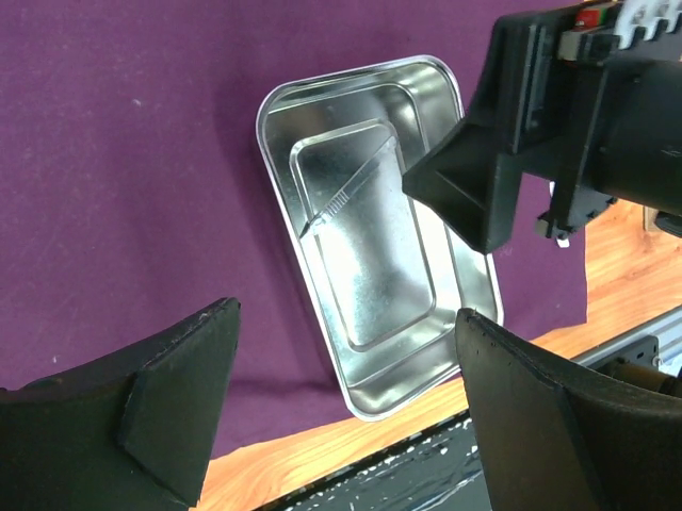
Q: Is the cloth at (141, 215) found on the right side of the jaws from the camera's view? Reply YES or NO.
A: NO
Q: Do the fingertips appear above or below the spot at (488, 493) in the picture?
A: In the picture, the fingertips are above the spot at (488, 493).
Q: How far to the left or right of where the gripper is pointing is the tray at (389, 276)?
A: Probably 3.3 centimetres right.
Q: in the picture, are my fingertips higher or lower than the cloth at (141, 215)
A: In the picture, the fingertips appear lower than the cloth at (141, 215).
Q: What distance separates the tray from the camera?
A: About 34.8 centimetres.
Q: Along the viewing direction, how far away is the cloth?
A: Estimated at 25.6 centimetres.
